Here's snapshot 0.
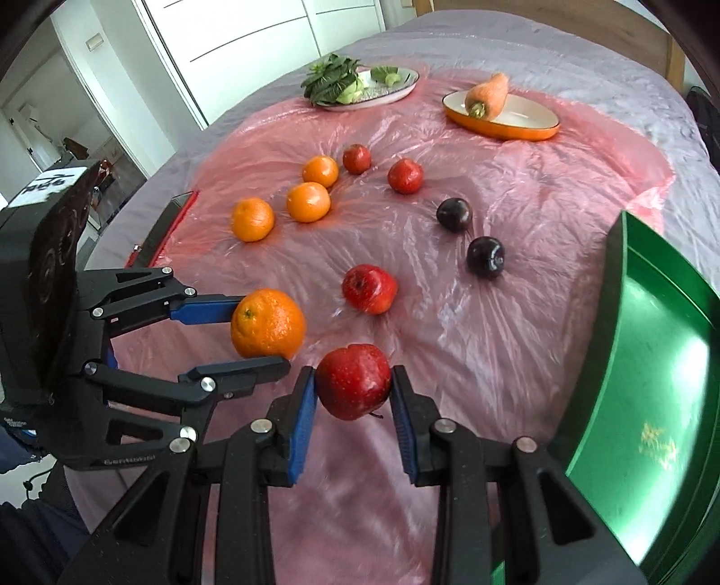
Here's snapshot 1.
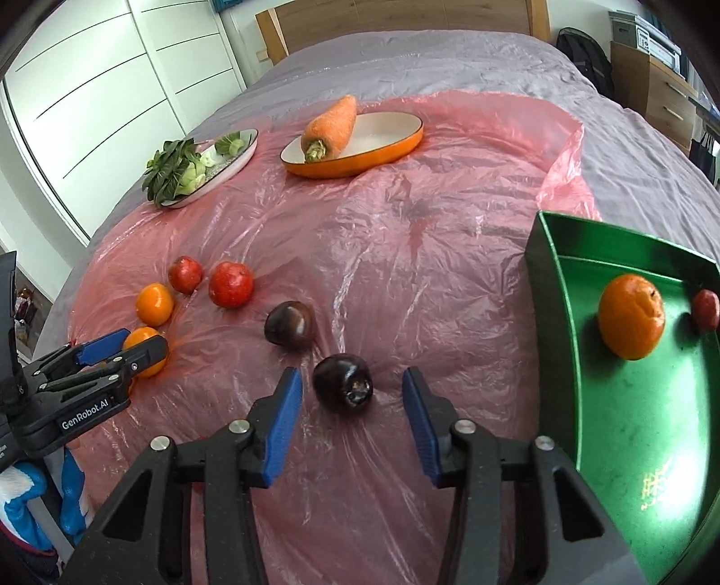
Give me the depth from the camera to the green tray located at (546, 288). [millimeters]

111

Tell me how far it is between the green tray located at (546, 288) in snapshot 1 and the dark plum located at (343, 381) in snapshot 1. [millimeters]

107

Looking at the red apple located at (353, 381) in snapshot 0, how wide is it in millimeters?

31

